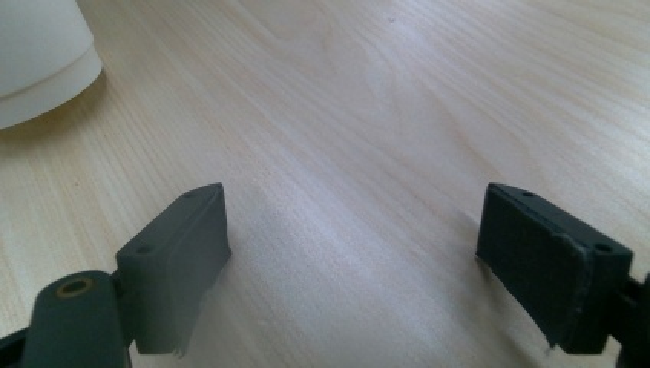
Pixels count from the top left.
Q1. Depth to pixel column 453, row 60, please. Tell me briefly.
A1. Pixel column 453, row 60 sits about 14.5 cm away.

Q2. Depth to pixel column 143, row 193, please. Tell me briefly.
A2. Pixel column 143, row 193 sits about 11.4 cm away.

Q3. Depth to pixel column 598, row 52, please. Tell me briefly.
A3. Pixel column 598, row 52 sits about 14.7 cm away.

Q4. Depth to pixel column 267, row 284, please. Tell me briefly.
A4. Pixel column 267, row 284 sits about 10.0 cm away.

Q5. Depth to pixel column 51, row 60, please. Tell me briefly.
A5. Pixel column 51, row 60 sits about 11.3 cm away.

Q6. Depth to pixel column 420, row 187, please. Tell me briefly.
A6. Pixel column 420, row 187 sits about 11.5 cm away.

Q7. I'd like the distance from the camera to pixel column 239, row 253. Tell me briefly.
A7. Maybe 10.4 cm.

